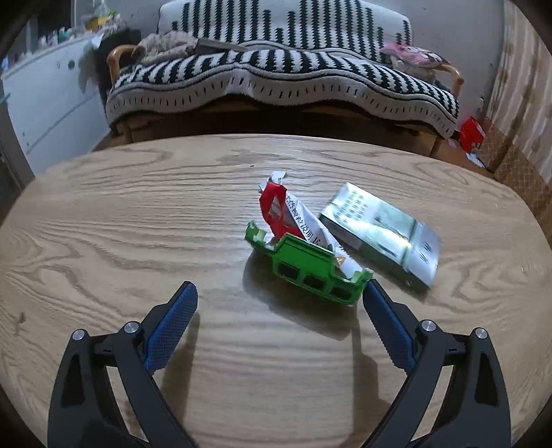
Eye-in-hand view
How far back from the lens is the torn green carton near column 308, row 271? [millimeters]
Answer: I'd say 114 mm.
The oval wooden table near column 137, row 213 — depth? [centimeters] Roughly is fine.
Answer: It's about 17 cm away.
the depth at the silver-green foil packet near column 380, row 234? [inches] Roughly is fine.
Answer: Its depth is about 6 in.
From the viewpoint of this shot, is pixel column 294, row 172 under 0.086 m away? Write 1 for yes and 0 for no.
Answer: 0
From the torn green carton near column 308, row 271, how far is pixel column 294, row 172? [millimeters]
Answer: Around 124 mm.
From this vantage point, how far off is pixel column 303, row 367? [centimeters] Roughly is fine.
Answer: Roughly 10 cm from the viewpoint.
